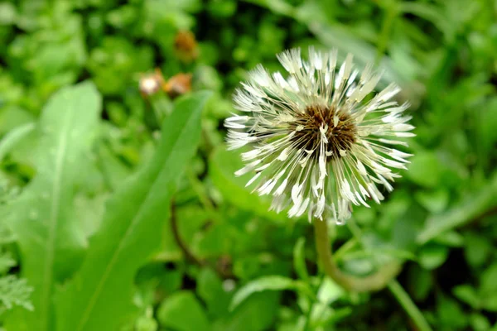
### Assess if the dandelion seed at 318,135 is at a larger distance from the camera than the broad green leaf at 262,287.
nope

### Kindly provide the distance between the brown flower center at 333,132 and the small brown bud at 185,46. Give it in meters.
around 0.114 meters

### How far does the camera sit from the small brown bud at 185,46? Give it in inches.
around 9.7 inches

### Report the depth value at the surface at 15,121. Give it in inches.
around 8.9 inches

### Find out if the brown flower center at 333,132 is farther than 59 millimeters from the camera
yep

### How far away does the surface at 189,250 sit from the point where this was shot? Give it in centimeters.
around 21.2 centimeters

